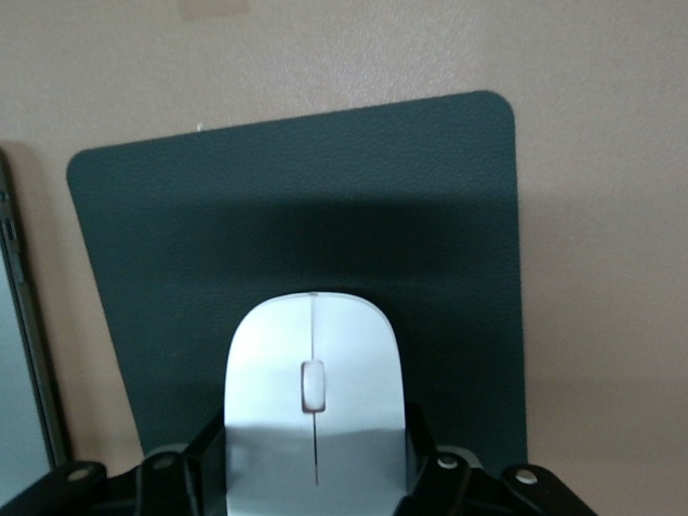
Operator: Let me know the depth of the small white glossy oval mouse at (313, 399).
A: 13 cm
B: 20 cm
Robot: A
Operator: What depth does the camera see the surface at (484, 114) at?
A: 14 cm
B: 9 cm
Robot: A
Operator: In this picture, how far from the camera is the surface at (607, 252)?
A: 9 cm
B: 15 cm
C: 5 cm
D: 26 cm
Robot: B
Operator: What's the camera depth reading for the surface at (399, 293)?
A: 8 cm
B: 32 cm
C: 16 cm
D: 4 cm
Robot: C
